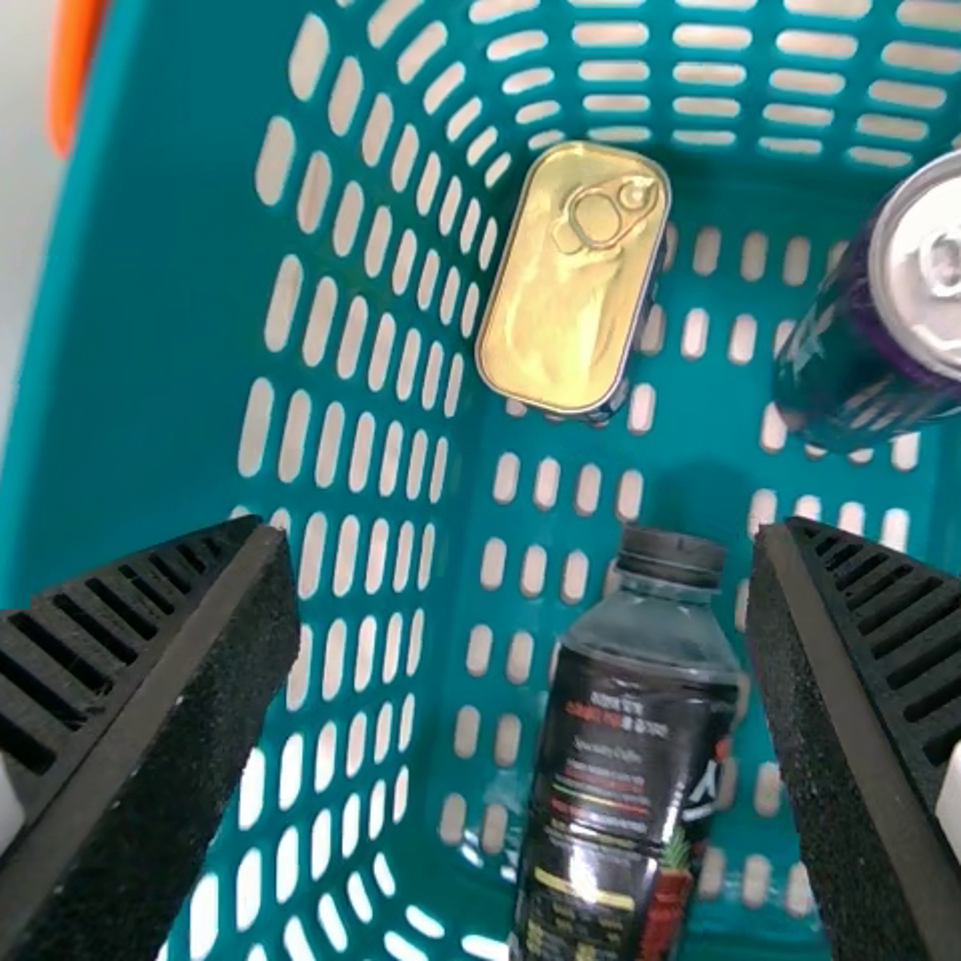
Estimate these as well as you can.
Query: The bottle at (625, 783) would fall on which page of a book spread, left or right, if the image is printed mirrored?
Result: left
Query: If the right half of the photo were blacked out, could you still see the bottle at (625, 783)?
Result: no
